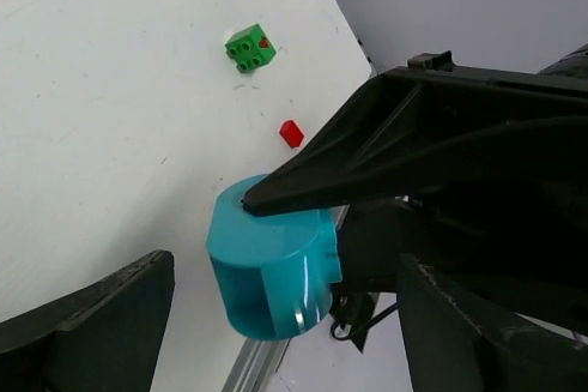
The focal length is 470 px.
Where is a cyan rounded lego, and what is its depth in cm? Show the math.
Position in the image: (276, 263)
Opposite edges: (216, 274), (336, 237)
Size in pixels = √((336 - 216)² + (274 - 237)²) = 126 px
Actual size ≈ 4.1 cm
Distance from the camera = focal length × actual size / size in pixels = 470 × 4.1 / 126 = 15.3 cm
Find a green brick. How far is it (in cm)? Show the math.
Position in the image: (249, 47)
Opposite edges: (239, 31), (259, 67)
Size in pixels = √((259 - 239)² + (67 - 31)²) = 41 px
Actual size ≈ 3.5 cm
Distance from the camera = focal length × actual size / size in pixels = 470 × 3.5 / 41 = 40.1 cm
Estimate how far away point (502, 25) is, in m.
0.601
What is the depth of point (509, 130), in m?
0.139
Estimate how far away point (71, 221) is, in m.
0.301
